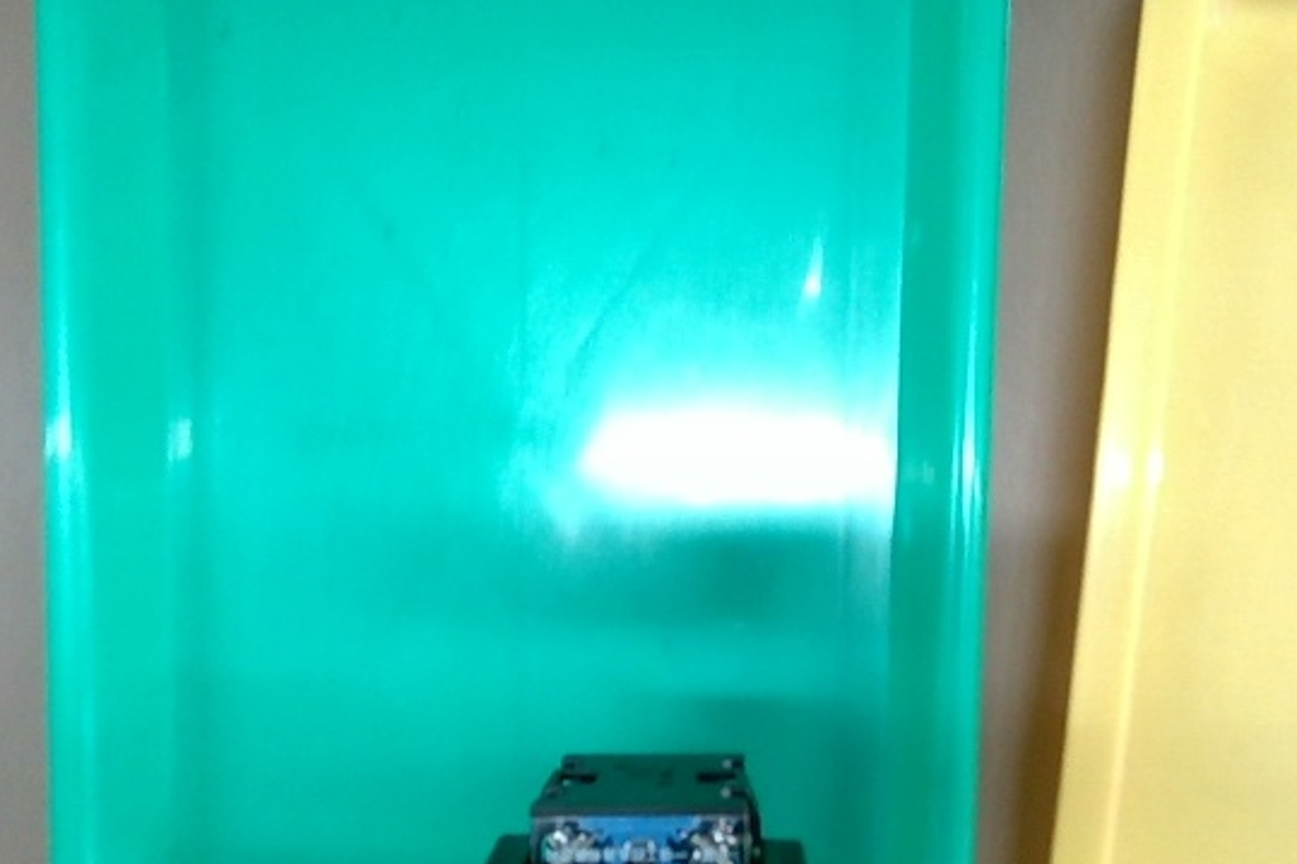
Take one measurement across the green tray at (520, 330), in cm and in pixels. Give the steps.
True size ≈ 24.6 cm
Opposite edges: (49, 493), (982, 493)
Size in the image = 982 - 49 = 933 px
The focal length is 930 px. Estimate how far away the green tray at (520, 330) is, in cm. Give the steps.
Distance = focal length × true size / size in the image = 930 × 24.6 / 933 = 24.5 cm
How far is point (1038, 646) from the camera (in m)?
0.257
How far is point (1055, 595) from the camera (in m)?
0.256
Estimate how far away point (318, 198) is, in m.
0.265
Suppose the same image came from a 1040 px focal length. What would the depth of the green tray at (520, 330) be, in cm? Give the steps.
Distance = focal length × true size / size in the image = 1040 × 24.6 / 933 = 27.4 cm
